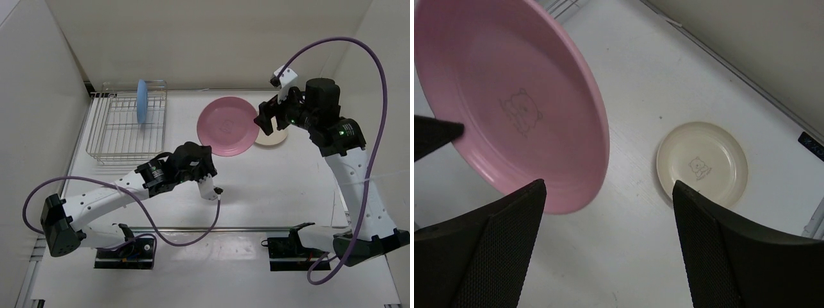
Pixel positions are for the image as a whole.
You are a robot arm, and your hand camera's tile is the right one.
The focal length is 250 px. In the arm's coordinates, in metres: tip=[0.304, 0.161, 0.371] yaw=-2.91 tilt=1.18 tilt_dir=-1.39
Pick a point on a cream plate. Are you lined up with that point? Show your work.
Cream plate: at (702, 163)
Going straight down, the gripper lands at: (597, 218)
Offset right in the picture: about 0.222 m
Offset up in the picture: about 0.118 m
Picture right, in the arm's axes = (cos(yaw), sin(yaw)) = (cos(-2.91), sin(-2.91)) = (-0.973, -0.230)
Picture up, in the arm's axes = (-sin(yaw), cos(yaw)) = (0.230, -0.973)
Move = offset right * picture right + offset up * picture up = 0.222 * (-0.973, -0.230) + 0.118 * (0.230, -0.973) = (-0.189, -0.166) m
Target = tip + move = (0.304, 0.161) + (-0.189, -0.166) = (0.115, -0.005) m
Length of the move = sqrt((-0.189)^2 + (-0.166)^2) = 0.252 m
Lined up (within 0.02 m)? 0.252 >= 0.02, so no
